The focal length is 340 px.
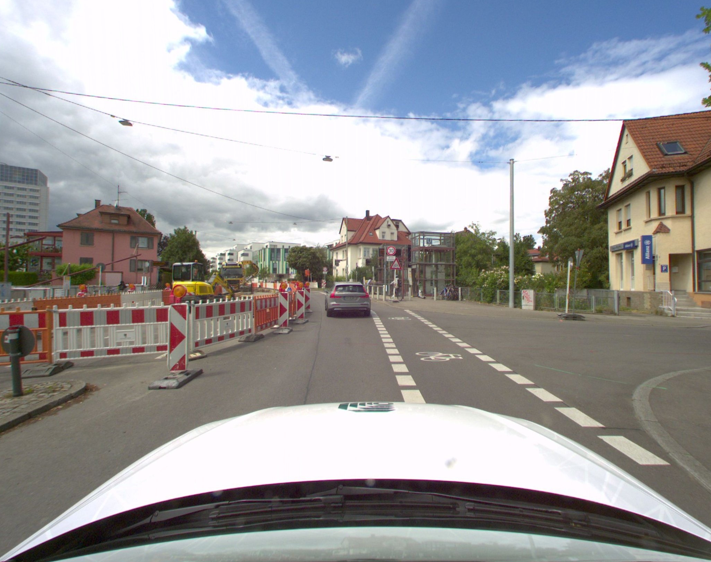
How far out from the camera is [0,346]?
14.1ft

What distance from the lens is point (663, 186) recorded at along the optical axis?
59.4 feet

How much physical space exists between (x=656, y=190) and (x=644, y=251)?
135 inches

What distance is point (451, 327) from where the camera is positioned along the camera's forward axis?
1090cm

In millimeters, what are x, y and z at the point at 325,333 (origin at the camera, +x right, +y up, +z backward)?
(-853, -1482, -9676)

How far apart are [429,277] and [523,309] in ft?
27.3

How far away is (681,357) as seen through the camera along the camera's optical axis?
680cm

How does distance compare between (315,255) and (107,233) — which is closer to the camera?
(107,233)

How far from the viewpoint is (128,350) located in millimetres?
6413

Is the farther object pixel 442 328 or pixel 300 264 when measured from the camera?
pixel 300 264

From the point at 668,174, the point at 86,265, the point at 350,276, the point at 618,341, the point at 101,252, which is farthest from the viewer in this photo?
the point at 350,276

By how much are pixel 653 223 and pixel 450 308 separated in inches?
495

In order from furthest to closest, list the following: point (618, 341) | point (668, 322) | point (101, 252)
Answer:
point (101, 252)
point (668, 322)
point (618, 341)

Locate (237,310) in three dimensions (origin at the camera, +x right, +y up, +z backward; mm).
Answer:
(-2833, -697, -8191)

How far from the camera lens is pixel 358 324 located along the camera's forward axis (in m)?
11.9

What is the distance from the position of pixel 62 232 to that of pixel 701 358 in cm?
5087

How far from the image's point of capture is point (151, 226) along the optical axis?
43.2 meters

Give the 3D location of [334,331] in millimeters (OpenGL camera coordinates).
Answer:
(-626, -1491, -10252)

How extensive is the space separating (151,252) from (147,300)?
30317mm

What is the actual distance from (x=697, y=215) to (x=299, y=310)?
20.9 m

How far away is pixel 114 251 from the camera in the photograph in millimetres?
40440

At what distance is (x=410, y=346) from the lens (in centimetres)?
768

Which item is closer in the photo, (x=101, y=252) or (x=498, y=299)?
(x=498, y=299)
